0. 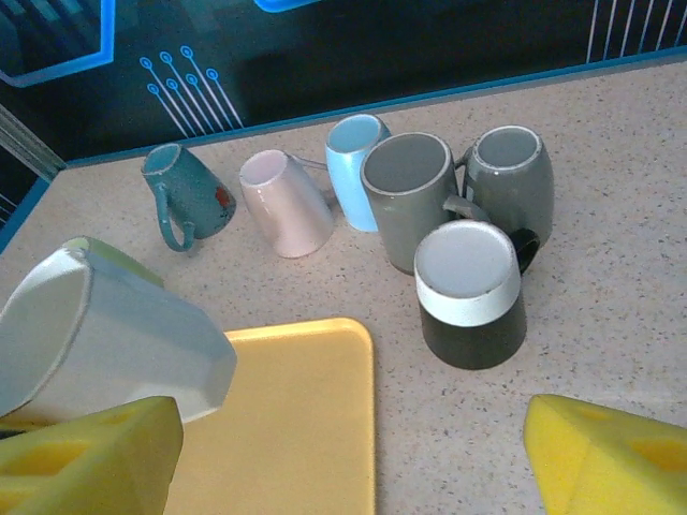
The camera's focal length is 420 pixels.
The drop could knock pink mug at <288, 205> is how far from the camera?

16.5 in

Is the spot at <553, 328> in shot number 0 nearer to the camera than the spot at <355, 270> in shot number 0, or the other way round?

the spot at <553, 328> in shot number 0

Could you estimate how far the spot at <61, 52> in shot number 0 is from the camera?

24.4 in

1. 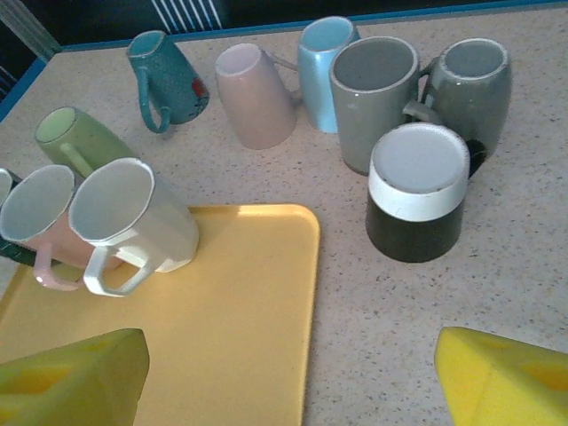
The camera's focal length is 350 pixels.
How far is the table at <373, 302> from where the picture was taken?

12.2 in

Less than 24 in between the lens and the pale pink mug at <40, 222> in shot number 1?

yes

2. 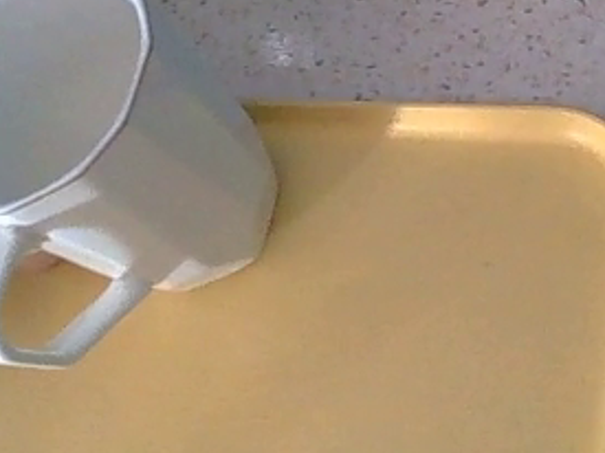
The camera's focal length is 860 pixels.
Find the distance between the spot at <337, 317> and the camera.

12.2 in

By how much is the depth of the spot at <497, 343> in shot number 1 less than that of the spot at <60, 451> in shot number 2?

10.2 in

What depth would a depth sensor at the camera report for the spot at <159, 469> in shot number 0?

3.3 in

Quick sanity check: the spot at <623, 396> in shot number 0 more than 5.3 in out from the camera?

yes

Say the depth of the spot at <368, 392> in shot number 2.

11.6 in

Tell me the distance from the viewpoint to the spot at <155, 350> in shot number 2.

13.2 in

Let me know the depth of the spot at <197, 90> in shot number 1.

19.1 in

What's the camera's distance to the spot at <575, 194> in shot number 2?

11.4 in

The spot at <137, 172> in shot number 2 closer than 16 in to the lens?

yes

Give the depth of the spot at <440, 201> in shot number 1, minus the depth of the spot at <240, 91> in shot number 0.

-15.4 in

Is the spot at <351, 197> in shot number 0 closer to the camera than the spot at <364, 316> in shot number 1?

no

